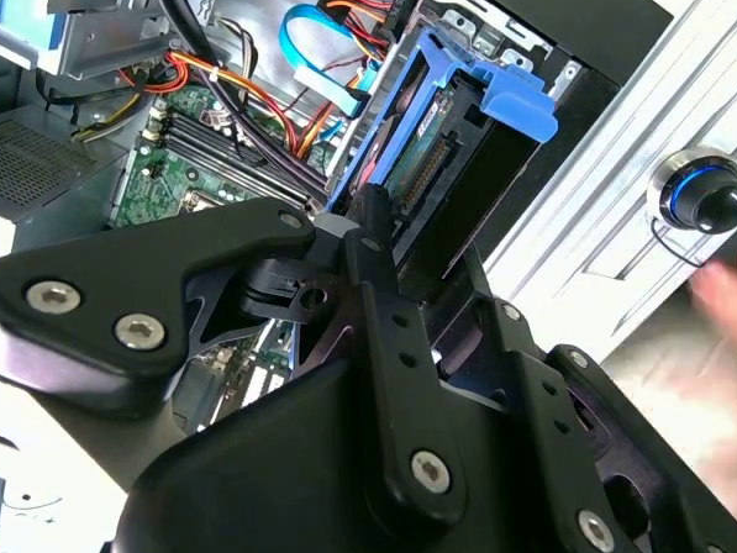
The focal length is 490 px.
Of the pair the surface at (440,246) and the surface at (78,91), the one farther out is the surface at (78,91).
Relative to the camera, the surface at (469,326) sits at a depth of 125 mm.
The distance from the camera to the surface at (83,462) is 64 mm.
As for the surface at (522,133) and the surface at (401,440), the farther away is the surface at (522,133).
Relative to the camera, the surface at (406,133) sits at a depth of 150 mm.
Taking depth into account, the surface at (440,246) and the surface at (469,326) are 24 mm apart.
